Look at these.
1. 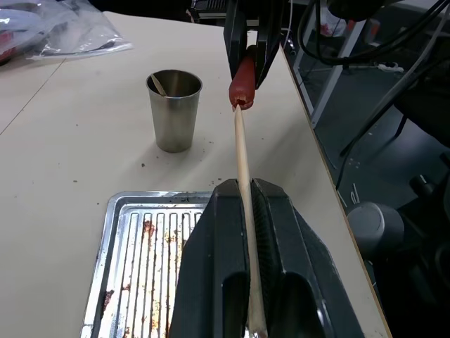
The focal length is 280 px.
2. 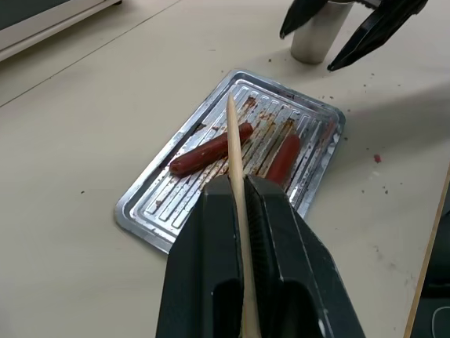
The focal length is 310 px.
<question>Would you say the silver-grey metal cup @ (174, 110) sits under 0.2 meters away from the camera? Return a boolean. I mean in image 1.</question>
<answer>false</answer>
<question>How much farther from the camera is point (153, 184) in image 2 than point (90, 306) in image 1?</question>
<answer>0.077 meters</answer>
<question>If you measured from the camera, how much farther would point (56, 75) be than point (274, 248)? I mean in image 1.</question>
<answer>approx. 0.374 meters</answer>
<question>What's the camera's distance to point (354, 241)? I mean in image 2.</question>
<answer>approx. 0.268 meters</answer>
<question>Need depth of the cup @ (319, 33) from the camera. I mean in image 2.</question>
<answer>approx. 0.367 meters</answer>
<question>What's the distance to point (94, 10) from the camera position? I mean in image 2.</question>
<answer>approx. 0.386 meters</answer>
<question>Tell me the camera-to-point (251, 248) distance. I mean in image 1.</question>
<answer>approx. 0.076 meters</answer>
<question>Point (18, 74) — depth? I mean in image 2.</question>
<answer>approx. 0.342 meters</answer>
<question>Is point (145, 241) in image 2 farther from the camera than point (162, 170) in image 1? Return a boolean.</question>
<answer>false</answer>
